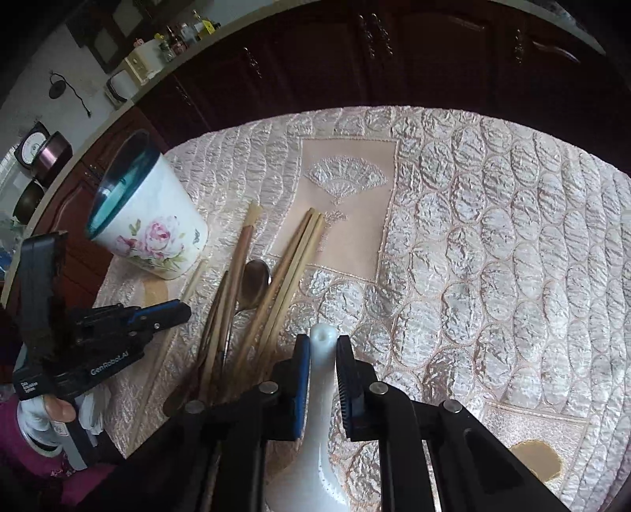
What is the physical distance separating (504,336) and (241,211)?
10.69 inches

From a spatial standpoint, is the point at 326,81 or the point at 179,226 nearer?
the point at 179,226

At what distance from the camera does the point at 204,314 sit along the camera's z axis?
0.669 feet

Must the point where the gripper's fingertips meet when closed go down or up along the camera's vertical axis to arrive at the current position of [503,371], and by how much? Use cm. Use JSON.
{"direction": "down", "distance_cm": 2.3}

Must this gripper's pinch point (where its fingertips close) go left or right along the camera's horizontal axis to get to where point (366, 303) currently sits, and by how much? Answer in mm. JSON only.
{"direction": "right", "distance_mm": 32}

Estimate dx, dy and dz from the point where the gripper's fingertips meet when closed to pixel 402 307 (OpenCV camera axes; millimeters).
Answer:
(54, -17, 26)

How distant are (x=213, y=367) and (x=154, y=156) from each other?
7.74 inches

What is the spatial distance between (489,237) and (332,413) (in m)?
0.17

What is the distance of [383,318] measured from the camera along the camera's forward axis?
0.16 metres

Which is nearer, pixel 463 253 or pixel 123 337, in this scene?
pixel 123 337

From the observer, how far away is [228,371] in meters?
0.17

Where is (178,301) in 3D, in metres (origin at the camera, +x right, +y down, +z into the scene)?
(-0.130, 0.022, 0.196)

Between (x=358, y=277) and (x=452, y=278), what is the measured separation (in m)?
0.07

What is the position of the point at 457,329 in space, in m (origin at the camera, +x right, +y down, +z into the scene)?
(0.089, 0.034, 0.136)

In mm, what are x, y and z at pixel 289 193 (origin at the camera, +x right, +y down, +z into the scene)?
(-30, -86, 235)

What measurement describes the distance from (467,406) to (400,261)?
0.11 meters

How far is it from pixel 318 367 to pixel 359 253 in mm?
102

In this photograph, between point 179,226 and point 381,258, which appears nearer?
point 381,258

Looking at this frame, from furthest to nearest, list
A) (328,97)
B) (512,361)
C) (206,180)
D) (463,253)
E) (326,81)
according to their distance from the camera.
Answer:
(328,97) → (326,81) → (206,180) → (463,253) → (512,361)

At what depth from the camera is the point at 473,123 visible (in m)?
0.15

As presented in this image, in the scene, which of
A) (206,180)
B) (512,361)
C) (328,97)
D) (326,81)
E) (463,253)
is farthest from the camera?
(328,97)

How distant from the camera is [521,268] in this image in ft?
0.44

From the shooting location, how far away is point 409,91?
550 mm

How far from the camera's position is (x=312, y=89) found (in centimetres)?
64.7

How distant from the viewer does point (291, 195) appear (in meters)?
0.23

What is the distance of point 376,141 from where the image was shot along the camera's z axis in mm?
192

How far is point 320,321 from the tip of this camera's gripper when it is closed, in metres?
0.04
